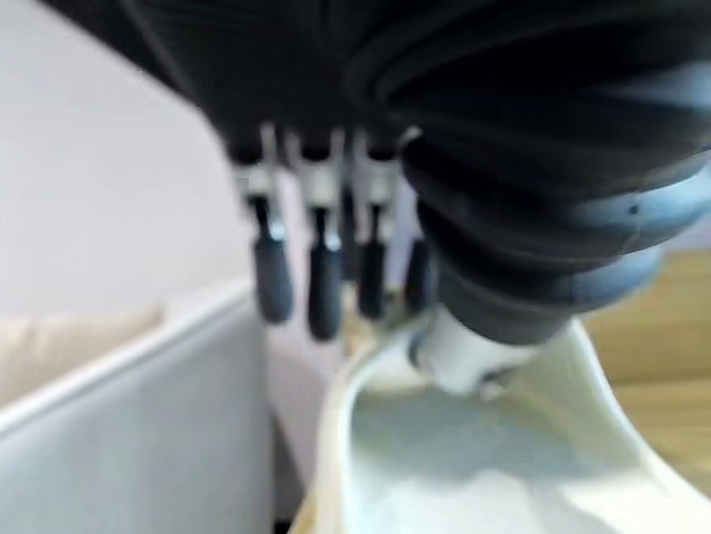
Give me the depth of point (238, 162).
=> About 117 millimetres.
Give me the depth of point (514, 340).
=> About 115 millimetres.
Give me the depth of point (696, 25).
=> About 51 millimetres.
Give me the depth of point (487, 256).
=> About 89 millimetres.
Give me the depth of point (351, 50).
=> About 63 millimetres.
Give me the depth of point (309, 18).
=> About 61 millimetres.
Camera distance of point (141, 23)?
=> About 69 millimetres.
